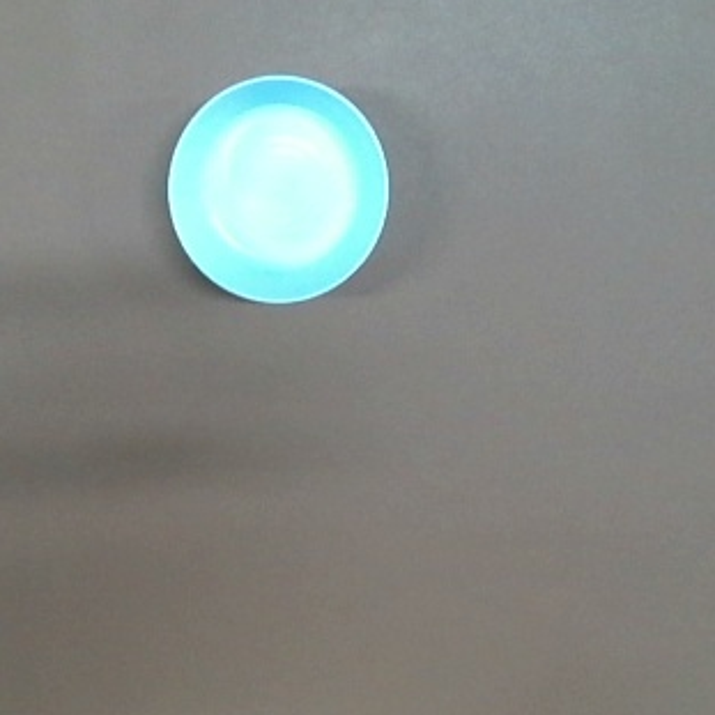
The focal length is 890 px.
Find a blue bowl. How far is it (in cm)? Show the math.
Location: (279, 173)
Edges: (278, 77), (278, 302)
Size in the image = 302 - 77 = 225 px
Actual size ≈ 12.2 cm
Depth = focal length * actual size / size in the image = 890 * 12.2 / 225 = 48.3 cm
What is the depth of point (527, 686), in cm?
61.4
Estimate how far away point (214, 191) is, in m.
0.510
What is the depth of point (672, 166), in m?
0.497
